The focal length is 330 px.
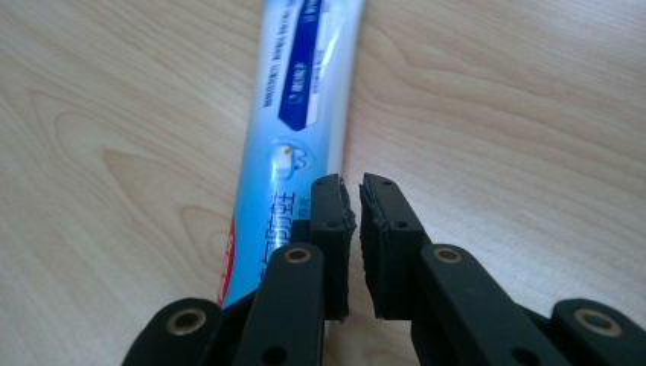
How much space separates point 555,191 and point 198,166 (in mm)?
155

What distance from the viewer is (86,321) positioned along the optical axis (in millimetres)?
139

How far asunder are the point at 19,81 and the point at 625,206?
1.020 feet

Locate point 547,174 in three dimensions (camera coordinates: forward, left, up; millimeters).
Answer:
(135, -92, 3)

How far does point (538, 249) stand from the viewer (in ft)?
0.412

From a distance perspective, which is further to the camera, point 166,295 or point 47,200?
point 47,200

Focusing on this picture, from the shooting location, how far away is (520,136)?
14.2 cm

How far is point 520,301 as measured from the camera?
4.74 inches

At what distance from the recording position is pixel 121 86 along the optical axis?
182 mm

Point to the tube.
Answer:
(305,98)

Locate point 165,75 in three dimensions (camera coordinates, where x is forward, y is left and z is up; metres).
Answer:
(0.180, 0.086, 0.059)

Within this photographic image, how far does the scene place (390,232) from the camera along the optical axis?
0.075 meters

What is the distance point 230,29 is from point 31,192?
0.133 meters

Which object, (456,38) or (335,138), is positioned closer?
(335,138)

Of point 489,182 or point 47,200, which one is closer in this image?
point 489,182

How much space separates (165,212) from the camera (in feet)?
0.497

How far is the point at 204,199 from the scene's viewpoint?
0.496 ft

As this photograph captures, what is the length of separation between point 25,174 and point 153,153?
71 mm
